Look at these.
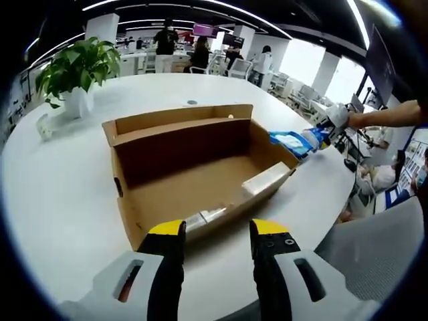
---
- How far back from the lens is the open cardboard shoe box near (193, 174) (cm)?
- 27.5 centimetres
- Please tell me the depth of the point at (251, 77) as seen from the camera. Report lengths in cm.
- 338.8 centimetres
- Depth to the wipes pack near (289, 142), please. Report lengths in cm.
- 37.7 centimetres
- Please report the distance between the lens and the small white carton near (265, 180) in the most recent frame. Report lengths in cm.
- 22.0 centimetres
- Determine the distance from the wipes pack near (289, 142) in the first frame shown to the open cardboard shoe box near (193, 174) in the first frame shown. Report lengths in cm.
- 28.5 centimetres
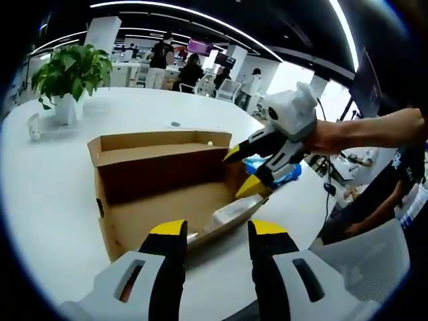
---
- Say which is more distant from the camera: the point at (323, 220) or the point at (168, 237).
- The point at (323, 220)
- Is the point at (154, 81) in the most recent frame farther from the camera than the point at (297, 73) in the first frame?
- No
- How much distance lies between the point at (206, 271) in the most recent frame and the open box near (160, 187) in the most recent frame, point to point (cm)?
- 18.9 centimetres
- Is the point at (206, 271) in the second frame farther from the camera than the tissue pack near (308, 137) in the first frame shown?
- No
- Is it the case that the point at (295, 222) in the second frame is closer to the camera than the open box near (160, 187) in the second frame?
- No
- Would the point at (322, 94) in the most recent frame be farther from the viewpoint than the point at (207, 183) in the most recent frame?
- Yes
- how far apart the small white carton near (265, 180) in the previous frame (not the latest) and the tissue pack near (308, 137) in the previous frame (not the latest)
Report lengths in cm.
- 33.7 centimetres
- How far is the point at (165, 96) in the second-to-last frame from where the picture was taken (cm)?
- 51.5 centimetres
